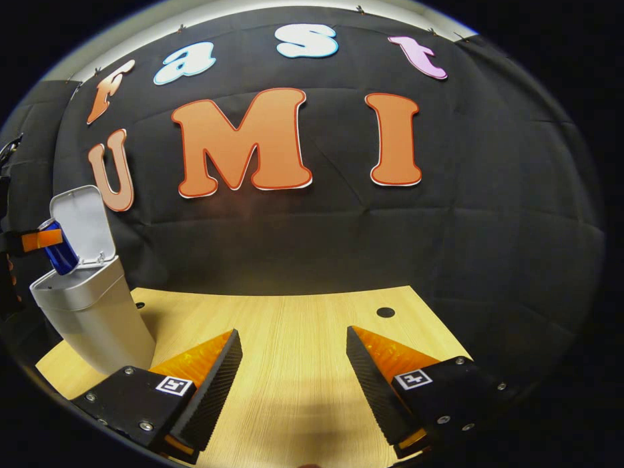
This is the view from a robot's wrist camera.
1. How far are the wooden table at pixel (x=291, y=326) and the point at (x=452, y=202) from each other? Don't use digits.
sixty-three centimetres
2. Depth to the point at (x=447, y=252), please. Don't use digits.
sixty-three centimetres
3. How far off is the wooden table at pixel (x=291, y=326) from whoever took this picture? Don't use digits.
fifty centimetres
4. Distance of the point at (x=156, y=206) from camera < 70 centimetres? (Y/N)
Y
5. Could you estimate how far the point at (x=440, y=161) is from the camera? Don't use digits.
fifty-three centimetres
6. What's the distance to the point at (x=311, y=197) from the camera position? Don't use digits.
fifty-four centimetres
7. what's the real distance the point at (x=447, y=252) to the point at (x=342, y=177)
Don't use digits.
forty-six centimetres
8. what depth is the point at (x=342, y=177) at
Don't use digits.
fifty-two centimetres
